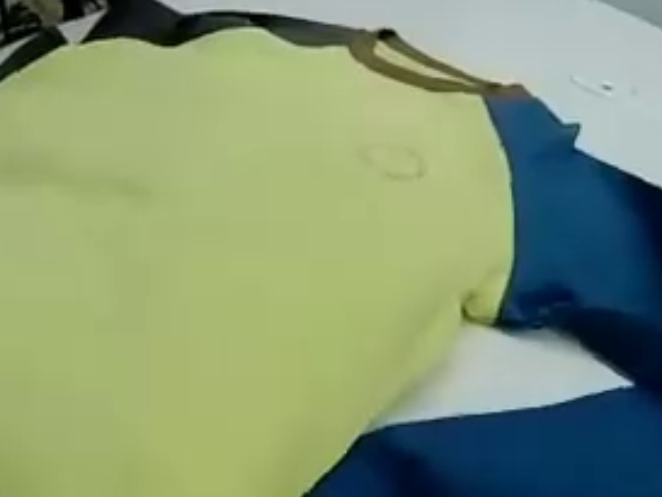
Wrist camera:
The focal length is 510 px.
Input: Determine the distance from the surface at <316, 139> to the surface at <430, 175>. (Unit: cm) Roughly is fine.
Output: about 6 centimeters
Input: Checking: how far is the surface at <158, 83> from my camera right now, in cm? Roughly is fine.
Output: about 30 centimeters
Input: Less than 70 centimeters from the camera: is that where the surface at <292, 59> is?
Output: yes
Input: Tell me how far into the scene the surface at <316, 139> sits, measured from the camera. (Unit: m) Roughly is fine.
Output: about 0.25 meters
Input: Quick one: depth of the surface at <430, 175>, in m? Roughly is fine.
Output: about 0.23 meters
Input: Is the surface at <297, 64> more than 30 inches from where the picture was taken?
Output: no
